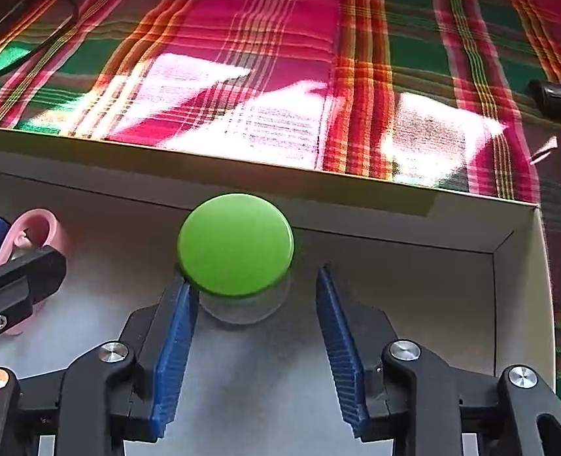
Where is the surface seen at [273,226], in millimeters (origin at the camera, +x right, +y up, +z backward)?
(-2, 1, -115)

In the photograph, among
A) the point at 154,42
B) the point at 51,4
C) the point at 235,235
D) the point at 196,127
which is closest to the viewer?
the point at 235,235

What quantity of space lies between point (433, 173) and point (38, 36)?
0.904 ft

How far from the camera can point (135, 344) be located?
82mm

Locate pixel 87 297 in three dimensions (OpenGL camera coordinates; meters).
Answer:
(-0.071, -0.028, -0.137)

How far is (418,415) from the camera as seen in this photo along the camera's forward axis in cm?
6.3

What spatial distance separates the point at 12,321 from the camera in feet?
0.333

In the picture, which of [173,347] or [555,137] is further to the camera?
[555,137]

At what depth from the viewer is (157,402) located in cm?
7.0

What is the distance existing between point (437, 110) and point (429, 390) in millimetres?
154

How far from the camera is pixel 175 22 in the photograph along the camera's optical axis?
22.6 cm

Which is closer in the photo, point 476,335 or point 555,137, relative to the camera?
point 476,335

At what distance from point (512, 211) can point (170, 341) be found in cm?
11.1

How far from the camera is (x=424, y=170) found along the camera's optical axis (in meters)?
0.168

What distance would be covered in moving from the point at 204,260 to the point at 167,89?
120 mm

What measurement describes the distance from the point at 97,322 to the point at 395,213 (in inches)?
4.37

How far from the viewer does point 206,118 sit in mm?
183

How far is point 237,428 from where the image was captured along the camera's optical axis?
0.117 meters

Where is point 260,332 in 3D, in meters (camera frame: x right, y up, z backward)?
(-0.006, -0.035, -0.133)

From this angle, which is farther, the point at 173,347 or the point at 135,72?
the point at 135,72

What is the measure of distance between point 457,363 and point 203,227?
0.097 m

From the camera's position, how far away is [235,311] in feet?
0.400

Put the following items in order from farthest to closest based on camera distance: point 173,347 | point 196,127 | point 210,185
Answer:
point 196,127 > point 210,185 > point 173,347
